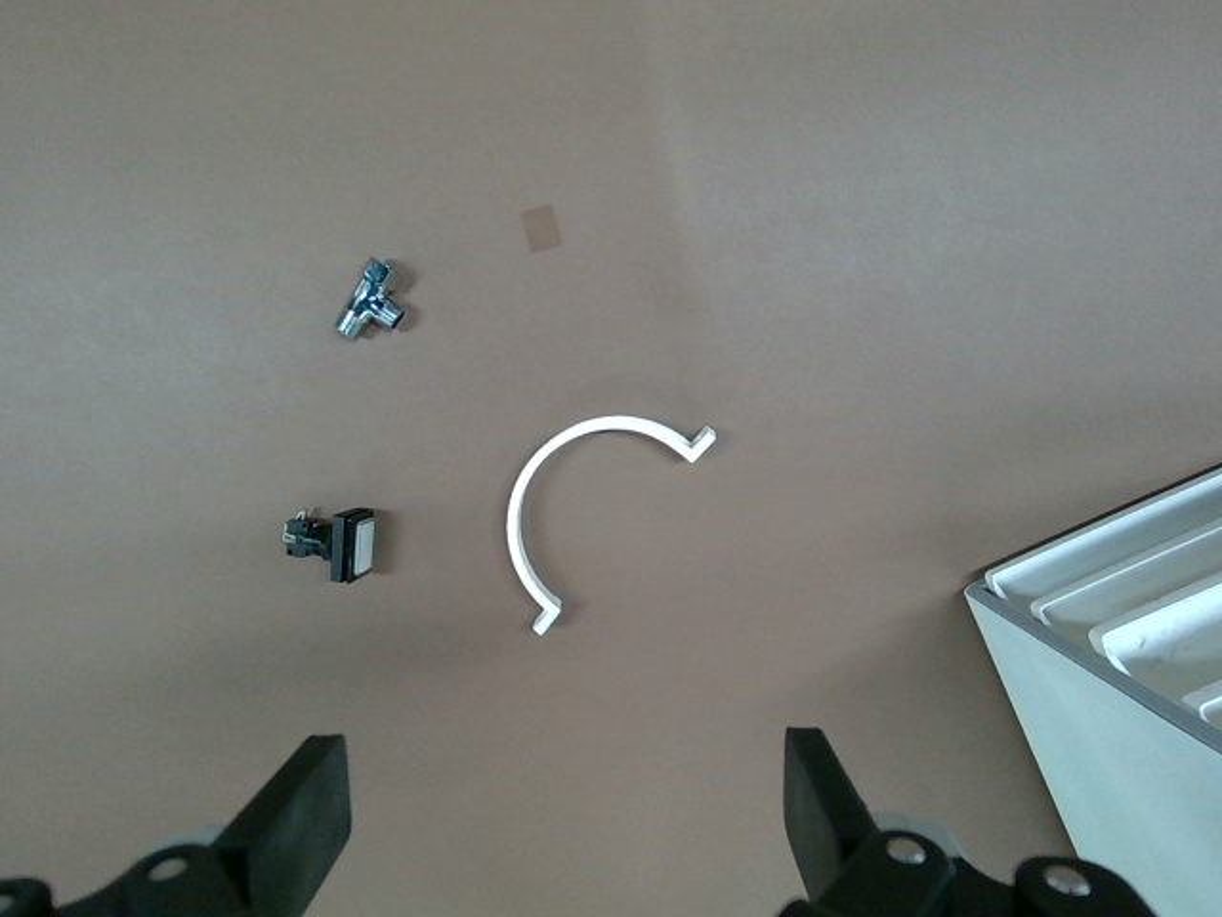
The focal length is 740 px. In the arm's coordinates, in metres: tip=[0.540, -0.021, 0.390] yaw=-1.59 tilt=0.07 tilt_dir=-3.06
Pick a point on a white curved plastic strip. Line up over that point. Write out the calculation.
White curved plastic strip: at (694, 447)
Where the gripper would land: (599, 467)
Error right in the image ≈ 0.069 m
Error up in the image ≈ 0.016 m
Image right, in the arm's axes = (cos(yaw), sin(yaw)) = (cos(-1.59), sin(-1.59)) = (-0.019, -1.000)
Image up, in the arm's axes = (-sin(yaw), cos(yaw)) = (1.000, -0.019)
Move = error right * image right + error up * image up = 0.069 * (-0.019, -1.000) + 0.016 * (1.000, -0.019) = (0.015, -0.069) m
New position = tip + move = (0.540, -0.021) + (0.015, -0.069) = (0.555, -0.090) m
Length of the move = sqrt(0.015^2 + (-0.069)^2) = 0.071 m
Lined up before the move (within 0.02 m)? 0.071 >= 0.02, so no
